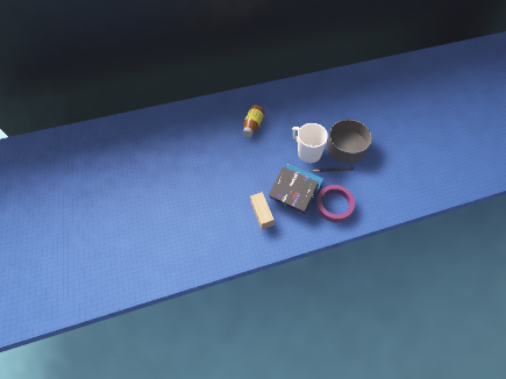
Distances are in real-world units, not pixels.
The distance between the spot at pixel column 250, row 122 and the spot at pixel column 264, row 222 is 318 millimetres.
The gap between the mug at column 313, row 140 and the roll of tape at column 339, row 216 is 93 millimetres.
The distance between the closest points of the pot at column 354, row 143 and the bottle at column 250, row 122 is 209 millimetres.
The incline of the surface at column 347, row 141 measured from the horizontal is 0°.
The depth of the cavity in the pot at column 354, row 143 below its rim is 47 millimetres.
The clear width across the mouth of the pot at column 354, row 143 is 116 millimetres.
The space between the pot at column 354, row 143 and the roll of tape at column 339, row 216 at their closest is 93 millimetres.
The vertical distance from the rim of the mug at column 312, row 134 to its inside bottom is 86 millimetres.
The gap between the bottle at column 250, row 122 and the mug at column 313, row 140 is 106 millimetres.
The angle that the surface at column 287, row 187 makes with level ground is 17°.
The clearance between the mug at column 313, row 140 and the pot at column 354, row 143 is 16 millimetres.
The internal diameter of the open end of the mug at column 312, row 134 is 77 millimetres.
